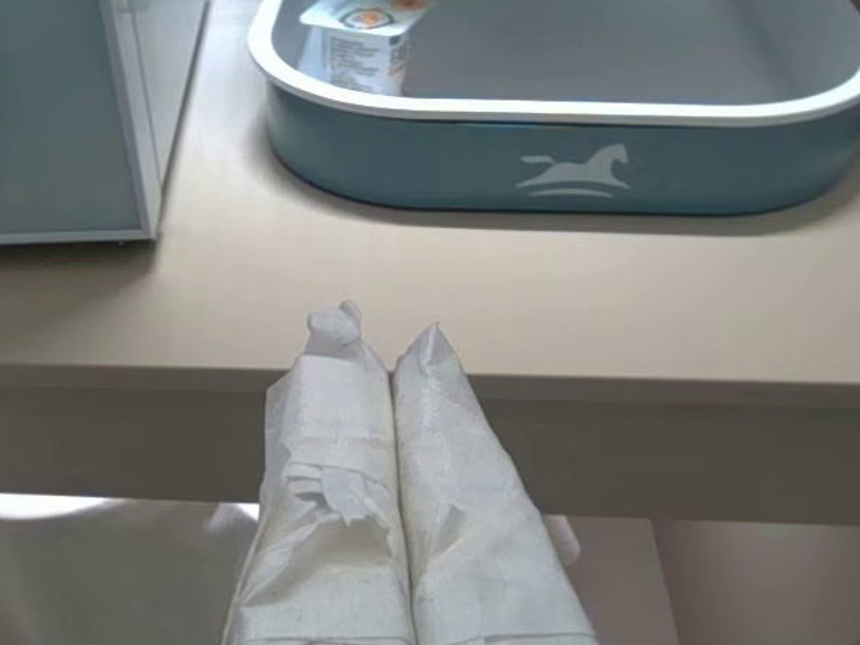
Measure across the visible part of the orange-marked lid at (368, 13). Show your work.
Physical span ~ 6.2 cm
Opposite edges: (311, 8), (419, 18)
Span in the image = sqrt((419 - 311)**2 + (18 - 8)**2) = 108 px
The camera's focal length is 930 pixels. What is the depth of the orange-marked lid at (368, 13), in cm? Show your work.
Depth = focal length * physical span / span in the image = 930 * 6.2 / 108 = 53.4 cm
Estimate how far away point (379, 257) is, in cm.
46.4
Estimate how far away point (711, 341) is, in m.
0.412
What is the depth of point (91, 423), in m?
0.441
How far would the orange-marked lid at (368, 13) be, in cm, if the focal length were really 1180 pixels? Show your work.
Depth = focal length * physical span / span in the image = 1180 * 6.2 / 108 = 67.7 cm
